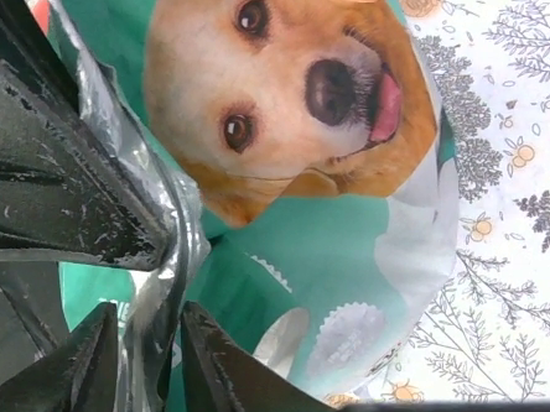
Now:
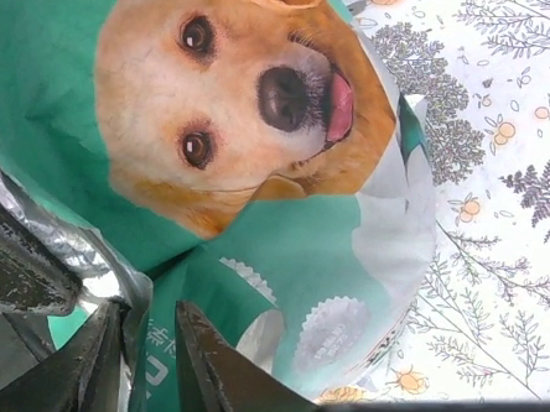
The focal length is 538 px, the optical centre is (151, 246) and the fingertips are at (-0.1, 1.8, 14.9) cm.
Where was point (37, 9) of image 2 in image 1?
out of view
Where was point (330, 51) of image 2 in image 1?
[383, 50]
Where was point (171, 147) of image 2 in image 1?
[212, 127]
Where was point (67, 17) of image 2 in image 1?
out of view
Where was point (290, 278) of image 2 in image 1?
[309, 280]
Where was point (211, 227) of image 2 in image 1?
[240, 215]
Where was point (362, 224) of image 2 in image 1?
[388, 231]
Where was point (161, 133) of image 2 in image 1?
[204, 110]
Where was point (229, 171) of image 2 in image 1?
[266, 158]
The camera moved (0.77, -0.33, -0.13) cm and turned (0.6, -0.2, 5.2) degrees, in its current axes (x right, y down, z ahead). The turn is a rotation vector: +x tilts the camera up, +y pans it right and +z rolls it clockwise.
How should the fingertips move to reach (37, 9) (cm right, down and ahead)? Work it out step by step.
Match in image 1: out of view, so can't triangulate
Depth by eye ≈ 15.4 cm
Right of the camera = (x − centre x) × depth ÷ focal length = (37 − 151) × 15.4 ÷ 538 = -3.3 cm
Down from the camera = (y − centre y) × depth ÷ focal length = (9 − 246) × 15.4 ÷ 538 = -6.8 cm
From the fingertips = (right, down, depth) − fingertips = (-3.3, -6.8, 15.4) − (-0.1, 1.8, 14.9) = (-3.2, -8.6, 0.5) cm
Would closing now pinch that exact spot? no
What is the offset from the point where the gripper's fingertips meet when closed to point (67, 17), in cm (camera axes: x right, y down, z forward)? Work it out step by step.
Match in image 1: out of view, so can't triangulate
Depth by eye ≈ 16.0 cm
Right of the camera = (x − centre x) × depth ÷ focal length = (67 − 151) × 16.0 ÷ 538 = -2.5 cm
Down from the camera = (y − centre y) × depth ÷ focal length = (17 − 246) × 16.0 ÷ 538 = -6.8 cm
From the fingertips = (right, down, depth) − fingertips = (-2.5, -6.8, 16.0) − (-0.1, 1.8, 14.9) = (-2.4, -8.6, 1.1) cm
Would closing now pinch that exact spot? no
